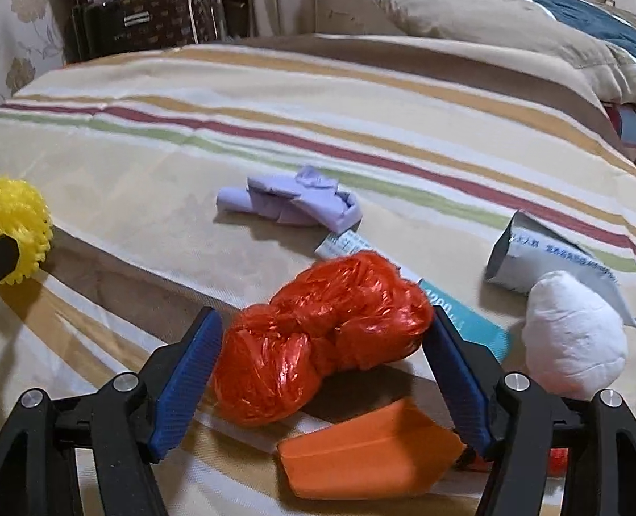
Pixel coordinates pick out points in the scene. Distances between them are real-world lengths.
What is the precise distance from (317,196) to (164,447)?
124mm

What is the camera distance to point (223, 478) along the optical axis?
0.10 m

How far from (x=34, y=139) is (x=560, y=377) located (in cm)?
41.7

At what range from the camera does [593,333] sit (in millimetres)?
98

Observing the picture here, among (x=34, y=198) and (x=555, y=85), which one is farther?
(x=555, y=85)

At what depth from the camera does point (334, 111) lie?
237mm

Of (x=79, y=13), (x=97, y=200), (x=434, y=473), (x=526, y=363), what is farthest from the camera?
(x=79, y=13)

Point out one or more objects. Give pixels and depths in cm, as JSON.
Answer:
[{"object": "teal card", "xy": [470, 318], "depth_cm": 13.4}, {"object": "crumpled purple glove", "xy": [294, 201], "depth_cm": 15.9}, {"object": "white wad", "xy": [573, 335], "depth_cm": 10.0}, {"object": "crumpled red plastic bag", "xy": [323, 332], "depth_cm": 10.5}, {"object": "grey foil pouch", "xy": [544, 261], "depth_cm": 12.6}]

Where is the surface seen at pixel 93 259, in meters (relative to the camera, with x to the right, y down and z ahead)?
(-0.120, 0.003, 0.160)

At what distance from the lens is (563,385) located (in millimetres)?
104

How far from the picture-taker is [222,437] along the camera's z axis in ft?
0.37

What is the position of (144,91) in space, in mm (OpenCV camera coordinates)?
(-164, -152, 272)

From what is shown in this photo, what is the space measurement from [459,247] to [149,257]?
0.509 ft

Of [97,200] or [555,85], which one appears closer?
[97,200]

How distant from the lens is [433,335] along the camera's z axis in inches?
4.08

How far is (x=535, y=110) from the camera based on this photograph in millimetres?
233

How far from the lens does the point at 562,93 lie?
0.748 feet

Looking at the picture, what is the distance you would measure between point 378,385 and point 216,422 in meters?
0.06
